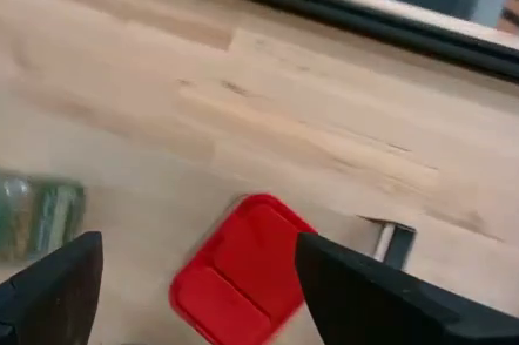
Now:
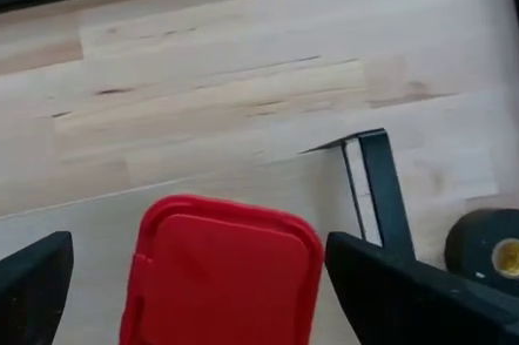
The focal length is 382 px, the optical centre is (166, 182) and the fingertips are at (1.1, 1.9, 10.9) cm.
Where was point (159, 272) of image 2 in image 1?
[241, 230]
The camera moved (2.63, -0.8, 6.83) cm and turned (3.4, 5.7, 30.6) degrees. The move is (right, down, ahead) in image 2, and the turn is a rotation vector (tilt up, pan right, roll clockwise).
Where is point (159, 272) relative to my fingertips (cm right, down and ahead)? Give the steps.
Match in image 1: (241, 230)
Lens distortion: small
With the camera's turn undone = (241, 230) rotated by (-3.4, -5.7, -30.6) degrees = (224, 216)
Parallax in x = 224 - 159 = 65 px
Pixels from centre = 224 - 166 = 58 px
Depth = (focal length × move right - pixels from centre × move ahead) / parallax = (382 × 2.63 - 58 × 6.83) / 65 = (1004.66 - 396.14) / 65 = 608.52 / 65 = 9.4 cm
Right of the camera = (x - centre x) × depth / focal length = (159 - 166) × 9.4 / 382 = -0.2 cm
Down from the camera = (y - centre y) × depth / focal length = (272 - 182) × 9.4 / 382 = 2.2 cm
From the fingertips = (right, down, depth) - fingertips = (-0.2, 2.2, 9.4) - (1.1, 1.9, 10.9) = (-1.3, 0.3, -1.5) cm
Would the fingertips close on that exact spot? yes
